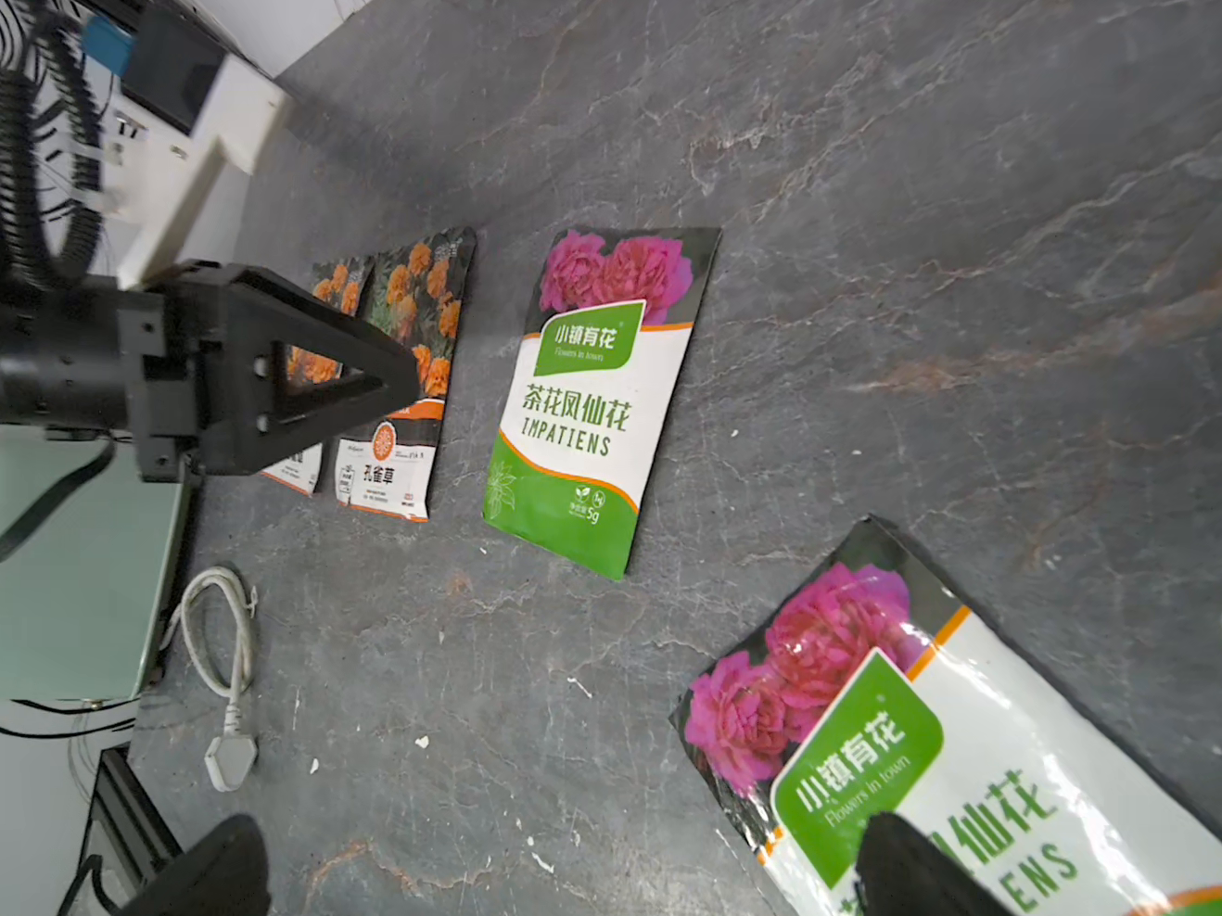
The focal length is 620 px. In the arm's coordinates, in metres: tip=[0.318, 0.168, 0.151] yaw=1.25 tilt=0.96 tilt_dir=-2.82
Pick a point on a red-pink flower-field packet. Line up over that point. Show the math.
Red-pink flower-field packet: at (871, 706)
Spot straight below the gripper: (854, 753)
Error right in the picture ≈ 0.006 m
Error up in the picture ≈ 0.013 m
Picture right, in the arm's axes = (cos(yaw), sin(yaw)) = (cos(1.25), sin(1.25)) = (0.315, 0.949)
Picture up, in the arm's axes = (-sin(yaw), cos(yaw)) = (-0.949, 0.315)
Move = error right · picture right + error up · picture up = 0.006 · (0.315, 0.949) + 0.013 · (-0.949, 0.315) = (-0.010, 0.010) m
Goal = tip + move = (0.318, 0.168) + (-0.010, 0.010) = (0.308, 0.178) m
Length of the move = √((-0.010)² + 0.010²) = 0.014 m
Already lined up (within 0.02 m)? 0.014 < 0.02, so yes
